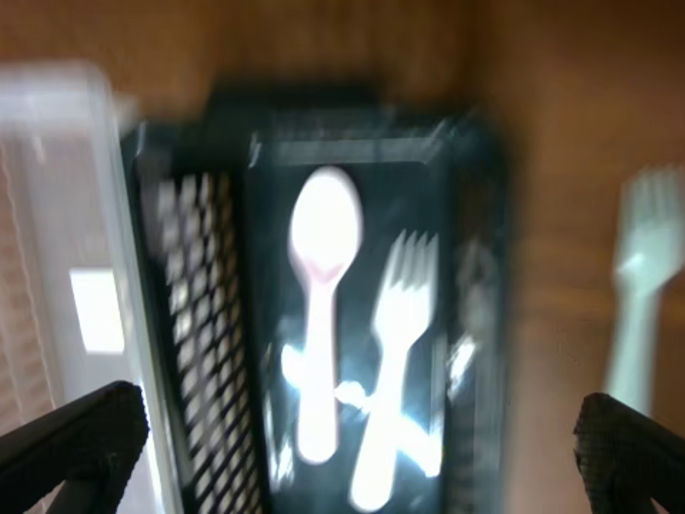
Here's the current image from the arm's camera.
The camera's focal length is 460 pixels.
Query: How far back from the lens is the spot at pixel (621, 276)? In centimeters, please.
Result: approx. 22.0 centimetres
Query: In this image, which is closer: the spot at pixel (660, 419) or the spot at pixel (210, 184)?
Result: the spot at pixel (210, 184)
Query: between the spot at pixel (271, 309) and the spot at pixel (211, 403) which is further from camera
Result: the spot at pixel (271, 309)
